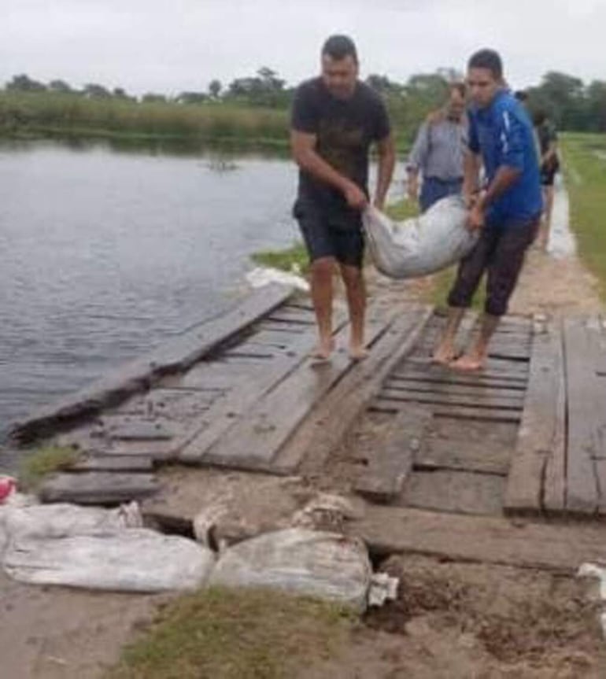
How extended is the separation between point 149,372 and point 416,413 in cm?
187

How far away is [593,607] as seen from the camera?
12.8 ft

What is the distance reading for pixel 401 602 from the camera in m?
3.95

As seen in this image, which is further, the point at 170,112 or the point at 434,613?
the point at 170,112

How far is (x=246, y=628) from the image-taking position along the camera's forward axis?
3.62 metres

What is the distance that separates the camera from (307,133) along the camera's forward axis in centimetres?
671

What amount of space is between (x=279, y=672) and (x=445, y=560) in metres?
0.97

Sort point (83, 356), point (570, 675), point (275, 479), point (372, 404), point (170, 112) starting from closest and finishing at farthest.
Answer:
point (570, 675) → point (275, 479) → point (372, 404) → point (83, 356) → point (170, 112)

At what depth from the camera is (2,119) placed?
55656mm

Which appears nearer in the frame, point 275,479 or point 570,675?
point 570,675

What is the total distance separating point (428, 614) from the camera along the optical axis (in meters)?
3.87

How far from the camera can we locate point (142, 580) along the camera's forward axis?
3.99 meters

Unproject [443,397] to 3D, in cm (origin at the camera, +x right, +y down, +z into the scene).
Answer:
(77, 32, 654)

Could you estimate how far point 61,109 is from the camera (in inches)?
2359

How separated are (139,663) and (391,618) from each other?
866 millimetres

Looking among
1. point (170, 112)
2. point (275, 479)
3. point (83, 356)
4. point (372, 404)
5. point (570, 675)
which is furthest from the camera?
point (170, 112)

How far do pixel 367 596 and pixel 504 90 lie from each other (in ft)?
11.8

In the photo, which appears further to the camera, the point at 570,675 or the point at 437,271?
the point at 437,271

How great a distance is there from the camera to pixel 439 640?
3689 millimetres

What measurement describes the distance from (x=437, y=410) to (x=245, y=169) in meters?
31.6

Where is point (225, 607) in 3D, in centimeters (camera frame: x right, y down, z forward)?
(-24, 84, 373)

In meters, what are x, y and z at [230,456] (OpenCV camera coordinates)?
(-0.32, 0.51, 5.16)

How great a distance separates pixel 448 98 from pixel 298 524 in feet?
22.3
